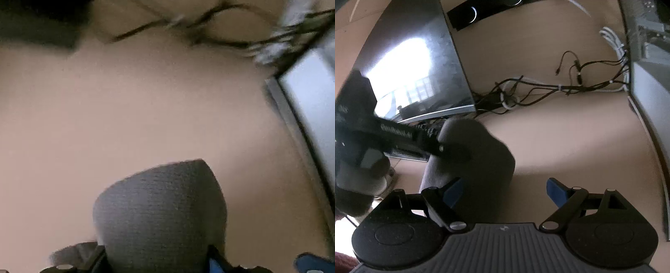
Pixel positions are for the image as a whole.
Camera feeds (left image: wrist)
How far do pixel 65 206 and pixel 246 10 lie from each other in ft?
1.305

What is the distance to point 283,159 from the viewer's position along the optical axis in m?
0.428

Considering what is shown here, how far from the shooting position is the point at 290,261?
0.323m

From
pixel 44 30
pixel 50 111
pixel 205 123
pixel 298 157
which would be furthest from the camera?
pixel 298 157

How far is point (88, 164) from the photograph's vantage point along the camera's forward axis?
0.881 feet

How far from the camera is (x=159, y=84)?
1.249 ft

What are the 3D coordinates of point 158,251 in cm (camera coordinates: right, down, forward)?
(-0.4, 4.9, 12.7)

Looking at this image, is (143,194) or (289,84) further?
(289,84)

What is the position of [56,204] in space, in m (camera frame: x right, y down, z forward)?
(-0.088, 0.053, 0.231)

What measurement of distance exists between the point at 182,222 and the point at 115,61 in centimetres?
27.6

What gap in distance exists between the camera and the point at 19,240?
0.652 ft

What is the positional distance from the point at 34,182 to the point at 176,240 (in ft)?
0.498

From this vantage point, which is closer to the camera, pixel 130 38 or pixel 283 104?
pixel 130 38

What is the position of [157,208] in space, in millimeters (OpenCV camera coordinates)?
(-4, 31, 132)

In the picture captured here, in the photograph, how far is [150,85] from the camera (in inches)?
14.66

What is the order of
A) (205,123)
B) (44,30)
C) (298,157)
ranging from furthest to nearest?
(298,157) > (205,123) > (44,30)

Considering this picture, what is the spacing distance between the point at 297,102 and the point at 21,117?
402 millimetres

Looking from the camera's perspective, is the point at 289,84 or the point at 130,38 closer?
the point at 130,38

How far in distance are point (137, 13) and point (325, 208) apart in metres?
0.384

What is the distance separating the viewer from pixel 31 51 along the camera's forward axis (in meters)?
0.312

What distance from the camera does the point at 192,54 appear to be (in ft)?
1.516

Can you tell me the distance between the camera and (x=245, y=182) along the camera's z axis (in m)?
0.357

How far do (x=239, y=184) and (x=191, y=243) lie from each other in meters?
0.234
